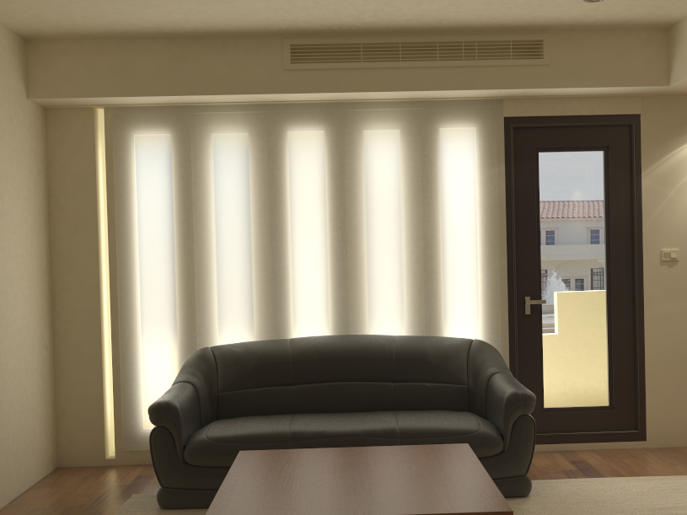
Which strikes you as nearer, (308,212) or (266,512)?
(266,512)

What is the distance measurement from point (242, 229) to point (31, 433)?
6.48 feet

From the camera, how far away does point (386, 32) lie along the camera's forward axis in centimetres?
514

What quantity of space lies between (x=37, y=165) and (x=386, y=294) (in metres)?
2.62

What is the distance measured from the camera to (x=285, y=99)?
535cm

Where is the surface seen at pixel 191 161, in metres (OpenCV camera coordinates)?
(-1.09, -0.69, 5.44)

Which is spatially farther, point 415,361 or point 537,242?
point 537,242

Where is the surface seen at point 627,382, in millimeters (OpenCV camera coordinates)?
(2109, 926, 5476)

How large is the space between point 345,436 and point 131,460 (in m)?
1.92

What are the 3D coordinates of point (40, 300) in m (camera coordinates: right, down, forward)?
(-2.11, 0.30, 5.26)

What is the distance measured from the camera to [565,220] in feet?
18.1

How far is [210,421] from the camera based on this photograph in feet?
16.4

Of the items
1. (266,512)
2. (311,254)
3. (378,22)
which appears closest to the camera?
(266,512)

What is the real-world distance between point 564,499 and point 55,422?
3.57 meters

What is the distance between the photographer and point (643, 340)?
17.9 ft

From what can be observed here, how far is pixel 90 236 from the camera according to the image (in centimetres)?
546

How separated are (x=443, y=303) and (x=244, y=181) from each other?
5.55 ft

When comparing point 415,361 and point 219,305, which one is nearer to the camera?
point 415,361

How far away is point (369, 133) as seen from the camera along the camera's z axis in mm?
5439

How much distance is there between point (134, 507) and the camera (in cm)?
448

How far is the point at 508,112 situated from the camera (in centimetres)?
544

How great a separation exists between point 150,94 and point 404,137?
5.89 ft

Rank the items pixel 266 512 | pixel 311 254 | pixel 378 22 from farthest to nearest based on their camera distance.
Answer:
pixel 311 254 → pixel 378 22 → pixel 266 512
